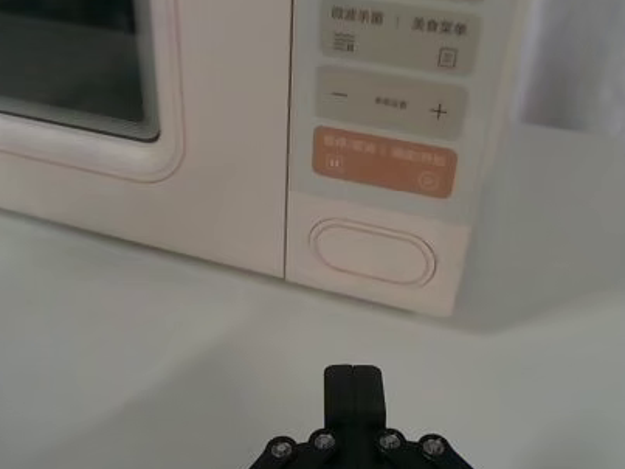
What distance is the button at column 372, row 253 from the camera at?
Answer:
It's roughly 27.2 cm from the lens.
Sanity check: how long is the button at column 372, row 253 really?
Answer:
I make the button at column 372, row 253 about 5.7 cm.
